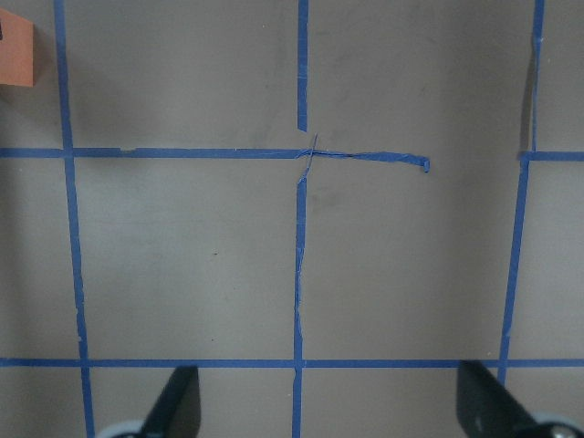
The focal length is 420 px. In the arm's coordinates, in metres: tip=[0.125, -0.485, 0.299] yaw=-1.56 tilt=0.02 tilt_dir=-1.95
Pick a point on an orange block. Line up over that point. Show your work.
Orange block: pixel (15, 27)
Where the gripper would land: (302, 241)
Gap right in the picture ≈ -0.268 m
Gap up in the picture ≈ 0.220 m
Picture right, in the arm's axes = (cos(yaw), sin(yaw)) = (cos(-1.56), sin(-1.56)) = (0.011, -1.000)
Picture up, in the arm's axes = (-sin(yaw), cos(yaw)) = (1.000, 0.011)
Move = gap right × picture right + gap up × picture up = -0.268 × (0.011, -1.000) + 0.220 × (1.000, 0.011) = (0.217, 0.270) m
New position = tip + move = (0.125, -0.485) + (0.217, 0.270) = (0.342, -0.215) m
Length of the move = √(0.217² + 0.270²) = 0.346 m
Lined up to begin with (within 0.02 m)? 0.346 ≥ 0.02, so no
